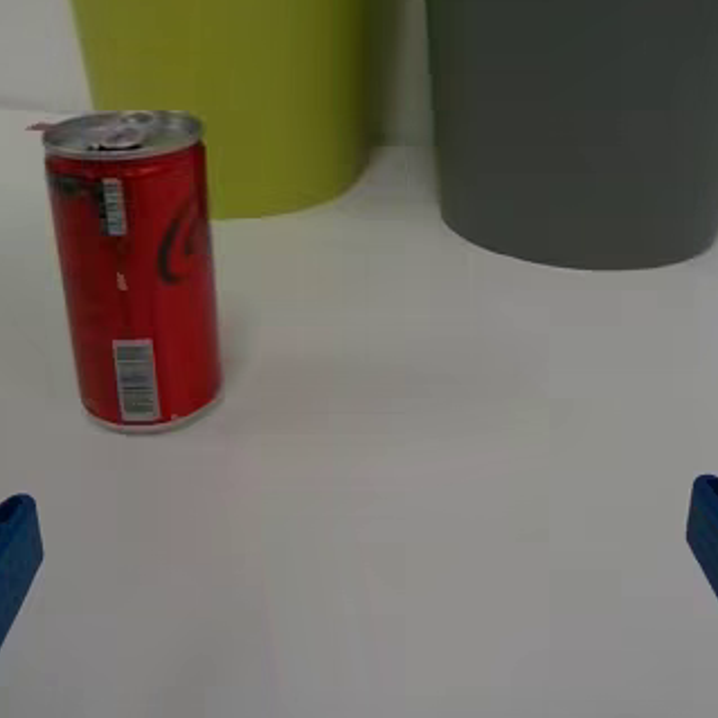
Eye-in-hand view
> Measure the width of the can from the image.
1.9 in
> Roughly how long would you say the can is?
4.3 in
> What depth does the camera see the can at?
10.9 in
